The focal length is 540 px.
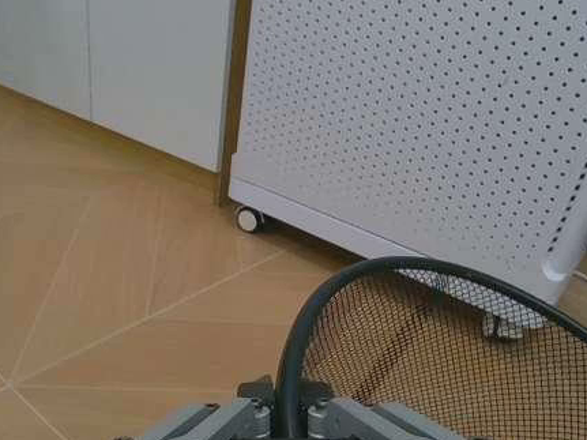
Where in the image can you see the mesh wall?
(499, 439)

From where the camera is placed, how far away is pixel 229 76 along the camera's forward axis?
96.8 cm

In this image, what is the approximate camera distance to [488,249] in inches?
28.73

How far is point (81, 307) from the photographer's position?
0.711 meters

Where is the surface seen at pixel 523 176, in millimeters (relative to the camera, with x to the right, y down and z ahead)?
(282, -52, 682)

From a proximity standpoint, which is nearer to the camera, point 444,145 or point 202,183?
point 444,145

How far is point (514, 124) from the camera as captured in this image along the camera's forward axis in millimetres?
674

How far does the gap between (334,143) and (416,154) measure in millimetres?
131

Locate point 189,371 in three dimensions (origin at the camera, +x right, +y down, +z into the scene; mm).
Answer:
(-126, 183, 629)

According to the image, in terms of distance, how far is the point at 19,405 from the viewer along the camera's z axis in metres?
0.536

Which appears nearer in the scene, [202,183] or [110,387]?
[110,387]

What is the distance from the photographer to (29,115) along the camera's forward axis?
1.451 metres

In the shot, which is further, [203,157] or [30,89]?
[30,89]

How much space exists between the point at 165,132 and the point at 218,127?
0.495 ft

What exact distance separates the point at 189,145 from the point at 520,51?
618mm

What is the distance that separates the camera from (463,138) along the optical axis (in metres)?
0.712

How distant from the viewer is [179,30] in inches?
39.18

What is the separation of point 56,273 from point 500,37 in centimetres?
67.6
